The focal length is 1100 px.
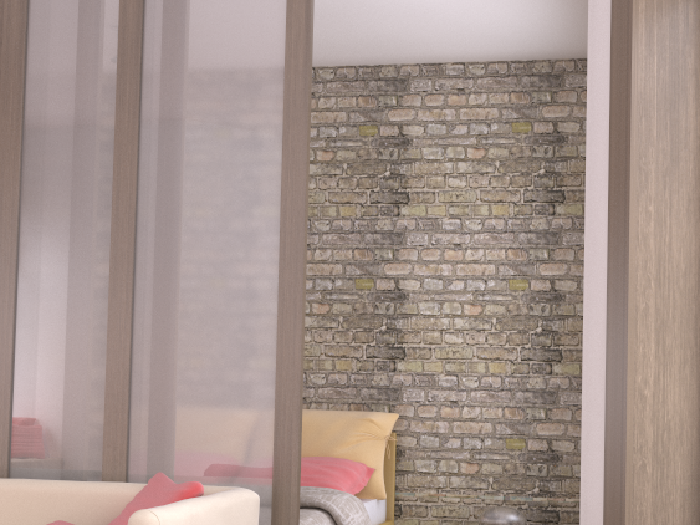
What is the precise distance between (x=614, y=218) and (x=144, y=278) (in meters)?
1.86

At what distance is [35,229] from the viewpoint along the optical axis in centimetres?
466

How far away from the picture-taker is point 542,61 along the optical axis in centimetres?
702

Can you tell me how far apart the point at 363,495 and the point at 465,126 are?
2.42 meters

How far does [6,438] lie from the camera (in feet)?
15.0

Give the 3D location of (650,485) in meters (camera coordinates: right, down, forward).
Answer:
(1.03, 0.76, 3.65)

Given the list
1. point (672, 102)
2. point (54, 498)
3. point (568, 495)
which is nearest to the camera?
point (672, 102)

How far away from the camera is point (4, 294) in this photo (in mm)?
4647

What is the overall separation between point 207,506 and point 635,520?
1.43 m

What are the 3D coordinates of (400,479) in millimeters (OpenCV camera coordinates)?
(321, 1377, 6931)

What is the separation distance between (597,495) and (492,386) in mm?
3061

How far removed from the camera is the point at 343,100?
7338 millimetres

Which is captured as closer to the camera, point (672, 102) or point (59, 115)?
point (672, 102)

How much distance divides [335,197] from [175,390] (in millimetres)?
3109

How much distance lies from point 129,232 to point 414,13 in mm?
2542

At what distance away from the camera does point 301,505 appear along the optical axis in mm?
5586

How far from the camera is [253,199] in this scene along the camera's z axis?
4.37 metres

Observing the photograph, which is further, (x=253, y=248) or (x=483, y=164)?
(x=483, y=164)

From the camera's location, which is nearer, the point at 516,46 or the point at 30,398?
the point at 30,398

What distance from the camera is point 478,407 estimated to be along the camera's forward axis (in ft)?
22.5

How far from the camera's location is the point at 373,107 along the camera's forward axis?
7278 millimetres

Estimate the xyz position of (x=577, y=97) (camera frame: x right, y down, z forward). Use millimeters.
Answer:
(1432, -1037, 6926)

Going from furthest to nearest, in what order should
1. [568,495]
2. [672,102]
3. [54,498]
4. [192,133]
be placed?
[568,495] > [192,133] > [54,498] > [672,102]
